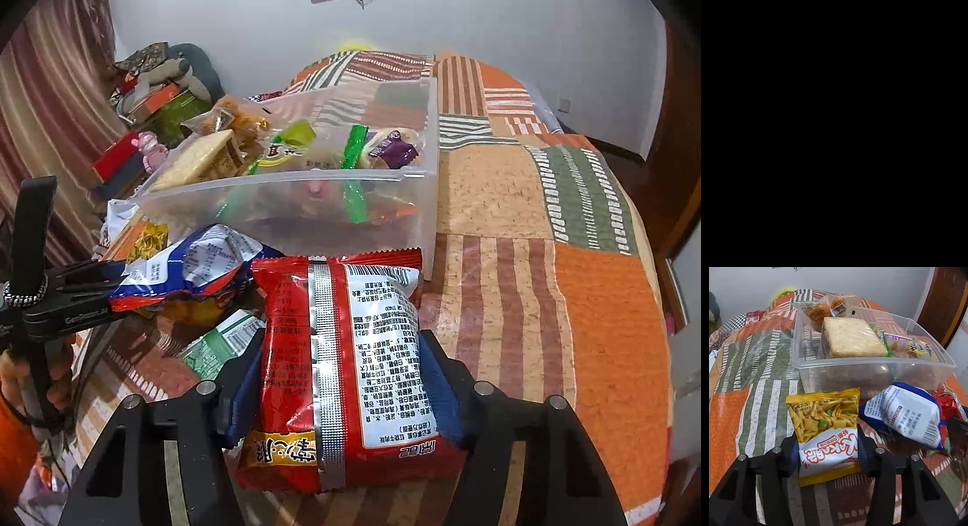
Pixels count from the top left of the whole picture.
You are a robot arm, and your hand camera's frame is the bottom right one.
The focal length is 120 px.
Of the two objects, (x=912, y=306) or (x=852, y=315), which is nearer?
(x=852, y=315)

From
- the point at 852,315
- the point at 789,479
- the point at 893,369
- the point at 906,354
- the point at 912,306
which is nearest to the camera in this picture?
the point at 789,479

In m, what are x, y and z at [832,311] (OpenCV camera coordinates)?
(-0.006, -0.117, 0.141)

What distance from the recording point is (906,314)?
155.7cm

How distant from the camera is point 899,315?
1561mm

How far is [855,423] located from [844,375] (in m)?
0.043

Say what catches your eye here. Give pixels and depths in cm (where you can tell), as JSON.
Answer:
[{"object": "cracker pack", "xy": [851, 337], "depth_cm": 11.0}, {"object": "yellow snack packet", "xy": [825, 418], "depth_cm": 9.7}, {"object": "clear plastic bin", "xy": [849, 370]}]

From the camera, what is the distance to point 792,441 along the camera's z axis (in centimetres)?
8.7

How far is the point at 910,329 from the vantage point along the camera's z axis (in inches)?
8.84

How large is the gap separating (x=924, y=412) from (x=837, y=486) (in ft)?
0.346

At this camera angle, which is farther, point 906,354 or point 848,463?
point 906,354

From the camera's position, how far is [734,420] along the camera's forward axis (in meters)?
0.121

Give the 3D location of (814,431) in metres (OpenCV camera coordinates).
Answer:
(-0.018, 0.027, 0.093)

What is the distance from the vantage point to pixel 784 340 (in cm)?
20.0

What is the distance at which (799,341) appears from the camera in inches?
3.93

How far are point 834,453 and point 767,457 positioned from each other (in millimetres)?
50

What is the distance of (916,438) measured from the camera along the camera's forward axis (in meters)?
0.087

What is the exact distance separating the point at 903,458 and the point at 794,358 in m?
0.111
